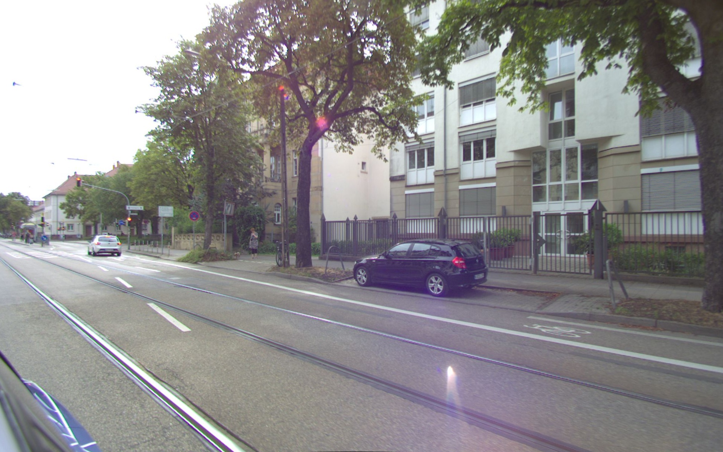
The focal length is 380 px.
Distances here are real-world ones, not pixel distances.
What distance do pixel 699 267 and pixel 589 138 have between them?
6.59 meters

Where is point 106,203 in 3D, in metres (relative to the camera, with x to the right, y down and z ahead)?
(-34.37, -2.78, 51.74)

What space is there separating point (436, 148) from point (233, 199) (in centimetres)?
1576

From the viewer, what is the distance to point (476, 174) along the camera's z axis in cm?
2055

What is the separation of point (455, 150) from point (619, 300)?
14121mm

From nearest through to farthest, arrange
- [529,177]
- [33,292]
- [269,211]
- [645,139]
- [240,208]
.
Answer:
1. [33,292]
2. [645,139]
3. [529,177]
4. [240,208]
5. [269,211]

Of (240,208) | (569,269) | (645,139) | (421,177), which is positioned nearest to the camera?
(569,269)

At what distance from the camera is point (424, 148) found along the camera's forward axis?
22.8m

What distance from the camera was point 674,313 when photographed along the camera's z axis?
259 inches

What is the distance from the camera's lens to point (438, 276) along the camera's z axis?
30.9 ft

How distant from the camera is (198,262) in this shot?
20789 millimetres

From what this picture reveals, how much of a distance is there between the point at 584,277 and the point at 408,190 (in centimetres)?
1287

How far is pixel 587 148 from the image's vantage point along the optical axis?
18328mm

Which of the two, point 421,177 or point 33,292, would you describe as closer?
point 33,292

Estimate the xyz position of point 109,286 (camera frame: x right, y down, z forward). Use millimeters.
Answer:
(-7402, 1801, 11290)

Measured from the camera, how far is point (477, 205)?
2036 cm

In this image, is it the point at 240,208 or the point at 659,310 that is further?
the point at 240,208

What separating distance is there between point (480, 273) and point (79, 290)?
11.0 meters

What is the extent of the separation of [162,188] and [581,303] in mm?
48598

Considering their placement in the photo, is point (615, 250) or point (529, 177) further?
point (529, 177)

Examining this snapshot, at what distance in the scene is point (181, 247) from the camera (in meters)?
33.3

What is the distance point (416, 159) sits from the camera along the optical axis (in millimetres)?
23392

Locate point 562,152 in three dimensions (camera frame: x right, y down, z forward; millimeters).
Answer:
(10544, -3582, 19188)
